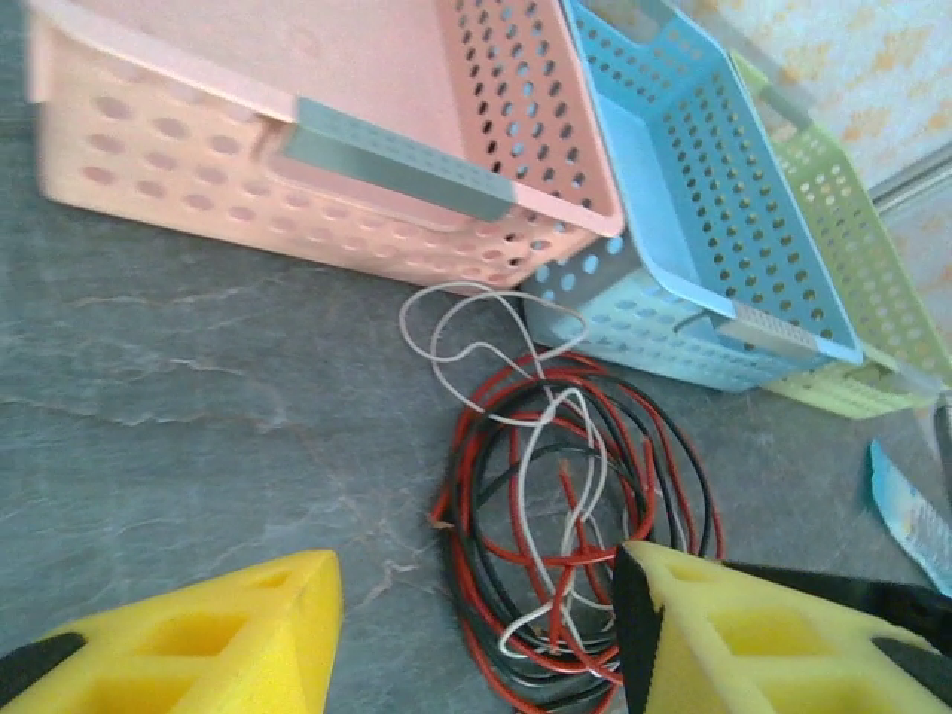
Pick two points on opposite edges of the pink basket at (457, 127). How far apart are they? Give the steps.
Real span ≈ 21.0 cm
Opposite edges: (39, 143), (601, 143)
Span in pixels = 601 − 39 = 562 px
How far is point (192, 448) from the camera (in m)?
0.187
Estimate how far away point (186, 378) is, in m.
0.196
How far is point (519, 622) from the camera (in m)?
0.208
